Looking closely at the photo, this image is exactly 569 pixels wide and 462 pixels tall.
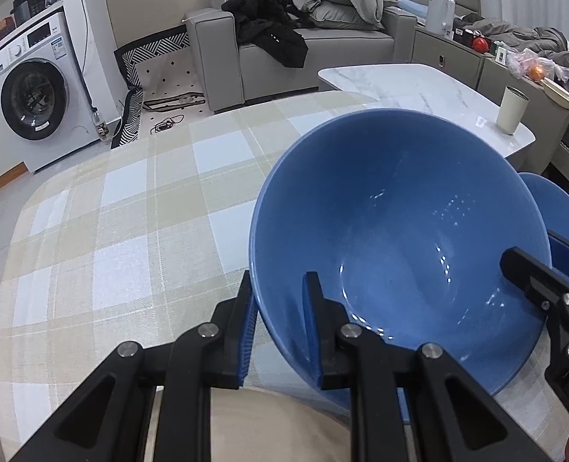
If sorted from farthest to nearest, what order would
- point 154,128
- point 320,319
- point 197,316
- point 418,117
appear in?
1. point 154,128
2. point 197,316
3. point 418,117
4. point 320,319

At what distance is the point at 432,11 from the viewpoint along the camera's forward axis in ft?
3.660

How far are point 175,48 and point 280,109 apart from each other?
2.286 metres

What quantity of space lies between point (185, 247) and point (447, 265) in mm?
289

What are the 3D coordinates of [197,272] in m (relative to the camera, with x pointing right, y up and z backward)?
(-0.100, -0.049, -0.293)

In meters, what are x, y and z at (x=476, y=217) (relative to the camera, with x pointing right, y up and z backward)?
(0.168, 0.009, -0.189)

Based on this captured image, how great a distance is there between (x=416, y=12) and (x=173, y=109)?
2353 millimetres

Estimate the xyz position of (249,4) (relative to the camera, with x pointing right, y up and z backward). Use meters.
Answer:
(-0.218, 1.412, -1.219)

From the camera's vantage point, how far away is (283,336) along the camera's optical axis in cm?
10.9

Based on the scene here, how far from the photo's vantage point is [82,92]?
50.45 inches

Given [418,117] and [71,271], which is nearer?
[418,117]

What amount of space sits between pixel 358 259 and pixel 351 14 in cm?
224.3

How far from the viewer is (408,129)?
0.621 feet

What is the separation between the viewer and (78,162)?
1462 mm

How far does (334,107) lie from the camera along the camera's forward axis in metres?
0.530

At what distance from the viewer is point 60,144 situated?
142.3 cm

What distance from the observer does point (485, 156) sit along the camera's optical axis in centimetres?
17.0

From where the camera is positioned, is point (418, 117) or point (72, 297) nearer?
point (418, 117)

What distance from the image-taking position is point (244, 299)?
103 mm

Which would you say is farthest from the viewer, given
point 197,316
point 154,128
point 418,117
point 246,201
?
point 154,128

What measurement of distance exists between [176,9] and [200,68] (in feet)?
3.257

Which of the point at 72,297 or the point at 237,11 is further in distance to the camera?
the point at 237,11

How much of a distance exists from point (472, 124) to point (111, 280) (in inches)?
43.71
